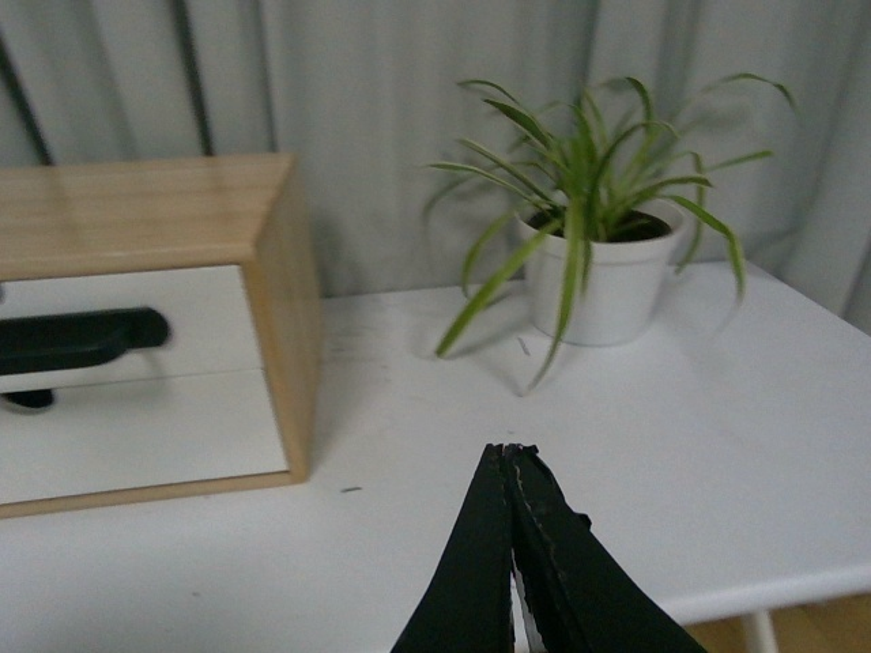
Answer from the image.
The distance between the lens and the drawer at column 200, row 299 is 14 in.
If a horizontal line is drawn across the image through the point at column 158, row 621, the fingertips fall above it.
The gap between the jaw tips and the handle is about 13 in.
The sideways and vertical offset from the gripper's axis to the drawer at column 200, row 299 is 6 in left and 3 in down.
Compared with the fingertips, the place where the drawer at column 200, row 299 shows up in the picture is higher.
